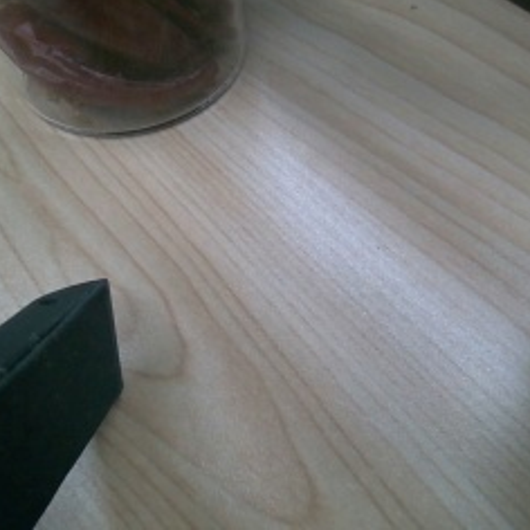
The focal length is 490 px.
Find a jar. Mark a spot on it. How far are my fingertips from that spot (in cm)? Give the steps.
Where the fingertips would meet: at (345, 288), depth: about 11.2 cm
Jar: at (113, 59), depth: about 10.9 cm
Ahead = object depth - fingertip depth = 10.9 - 11.2 = -0.3 cm
Right of the fingertips: about -5.2 cm
Down from the fingertips: about -5.2 cm
Straight-line distance = sqrt(ahead^2 + right^2 + down^2) = sqrt((-0.3)^2 + (-5.2)^2 + (-5.2)^2) = 7.4 cm
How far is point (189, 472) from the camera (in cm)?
8.8
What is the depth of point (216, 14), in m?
0.120
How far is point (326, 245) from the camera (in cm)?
11.0
